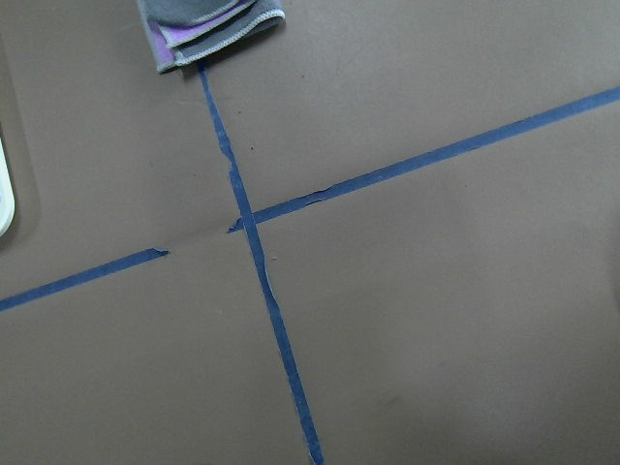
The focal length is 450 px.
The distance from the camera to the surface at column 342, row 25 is 37.4 cm.
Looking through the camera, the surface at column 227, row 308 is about 36.8 cm away.
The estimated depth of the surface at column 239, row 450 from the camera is 35.7 cm.
